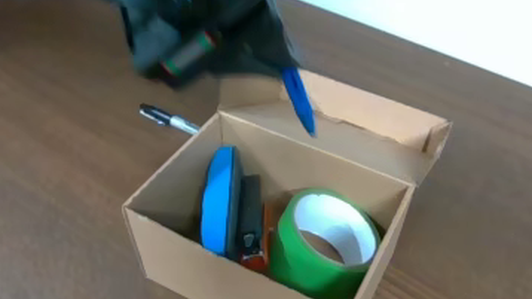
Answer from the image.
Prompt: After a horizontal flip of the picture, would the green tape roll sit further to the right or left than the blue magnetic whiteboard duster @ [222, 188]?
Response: left

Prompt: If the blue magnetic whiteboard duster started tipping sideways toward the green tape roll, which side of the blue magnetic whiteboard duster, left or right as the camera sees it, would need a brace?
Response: right

